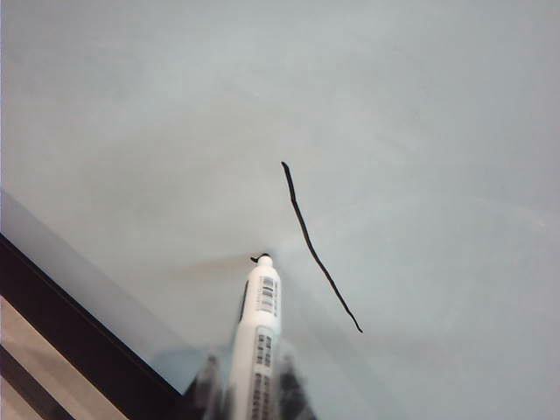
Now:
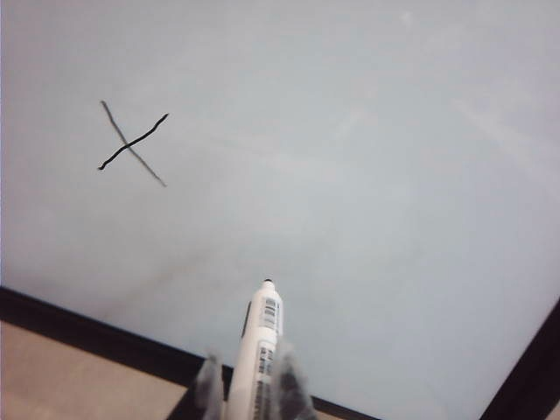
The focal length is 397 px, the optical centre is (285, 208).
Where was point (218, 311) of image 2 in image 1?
out of view
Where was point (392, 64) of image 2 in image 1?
out of view
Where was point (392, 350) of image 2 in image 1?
out of view
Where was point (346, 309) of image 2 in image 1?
out of view
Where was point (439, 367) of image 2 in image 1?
out of view
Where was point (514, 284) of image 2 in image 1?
out of view
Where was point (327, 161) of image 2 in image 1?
out of view
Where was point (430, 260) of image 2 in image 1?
out of view
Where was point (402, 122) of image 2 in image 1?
out of view
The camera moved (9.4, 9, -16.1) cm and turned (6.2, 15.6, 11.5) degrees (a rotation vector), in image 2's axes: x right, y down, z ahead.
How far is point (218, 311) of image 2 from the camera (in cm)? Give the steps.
In image 1: out of view, so can't triangulate
Depth by eye ≈ 37.6 cm
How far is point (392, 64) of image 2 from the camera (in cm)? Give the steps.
In image 1: out of view, so can't triangulate
Depth by eye ≈ 25.7 cm
